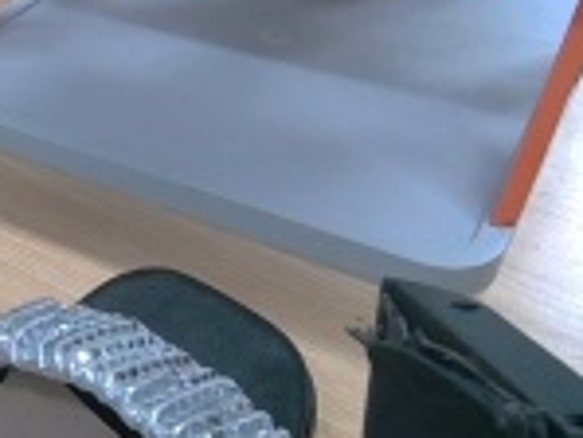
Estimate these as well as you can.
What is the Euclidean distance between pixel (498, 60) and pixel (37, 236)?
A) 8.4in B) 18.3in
A)

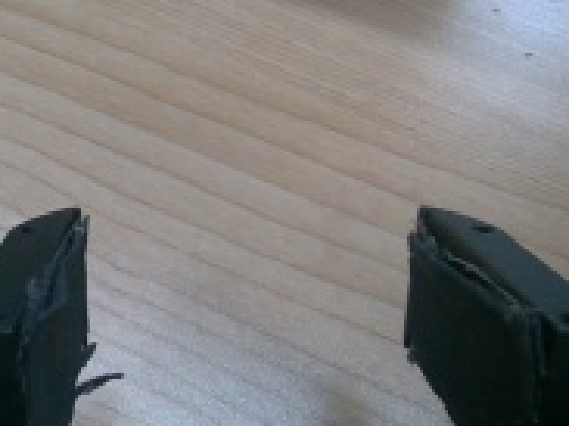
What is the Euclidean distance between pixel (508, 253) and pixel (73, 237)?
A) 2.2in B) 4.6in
A)

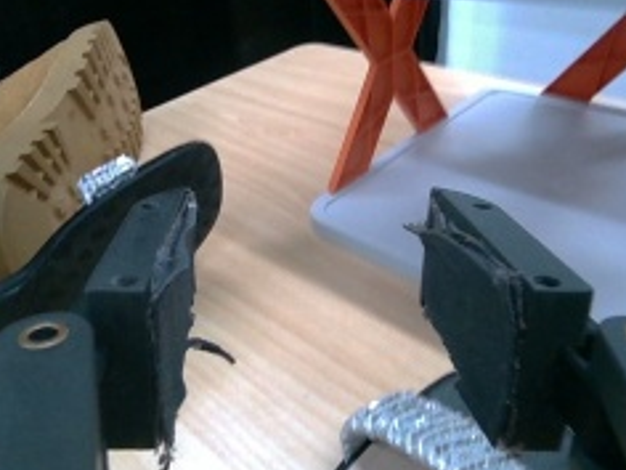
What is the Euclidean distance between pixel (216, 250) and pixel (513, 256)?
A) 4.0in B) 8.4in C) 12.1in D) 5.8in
C)

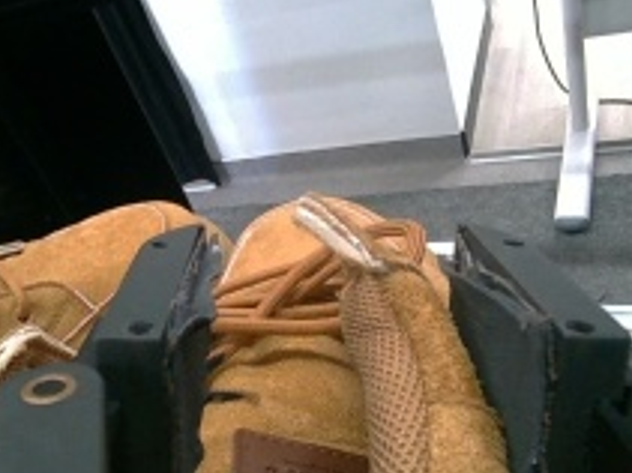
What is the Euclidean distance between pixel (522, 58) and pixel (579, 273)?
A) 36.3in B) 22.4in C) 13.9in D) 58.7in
A)

